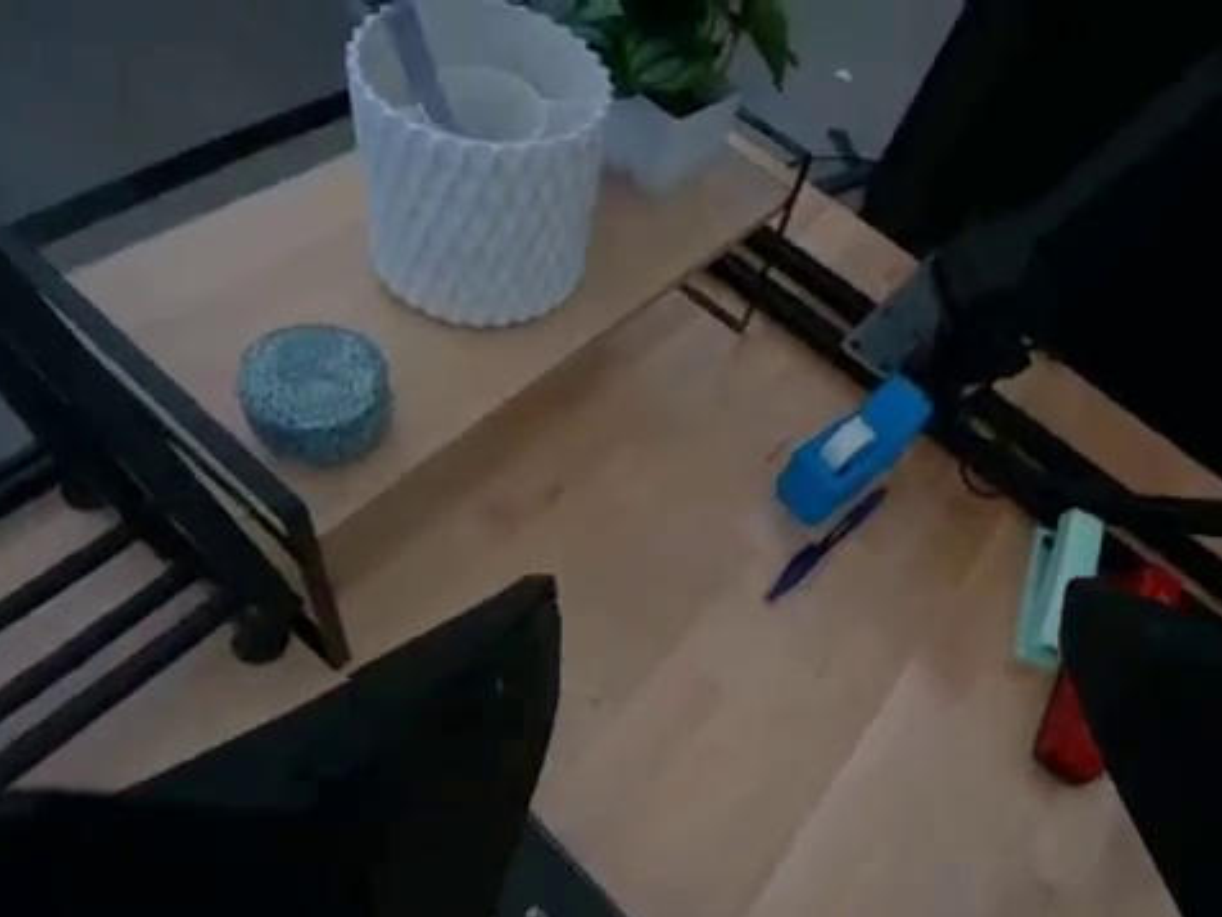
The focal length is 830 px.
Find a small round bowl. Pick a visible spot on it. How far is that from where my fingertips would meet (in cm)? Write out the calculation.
Where the fingertips would meet: at (811, 616), depth ≈ 11.0 cm
Small round bowl: at (314, 389), depth ≈ 36.1 cm
Forward = object depth − fingertip depth = 36.1 − 11.0 = 25.1 cm
Right of the fingertips ≈ -19.3 cm
Down from the fingertips ≈ -5.5 cm
Total distance = √(forward² + right² + down²) = √(25.1² + (-19.3)² + (-5.5)²) = 32.1 cm
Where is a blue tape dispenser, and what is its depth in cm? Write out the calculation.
Pixel: (840, 461)
Edge pixels: (787, 504), (921, 393)
Span in the image = √((921 − 787)² + (504 − 393)²) = 174 px
Physical span ≈ 13.4 cm
Depth = focal length × physical span / span in the image = 830 × 13.4 / 174 = 63.9 cm
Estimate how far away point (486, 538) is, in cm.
55.0
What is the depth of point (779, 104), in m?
2.232
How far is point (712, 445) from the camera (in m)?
0.639
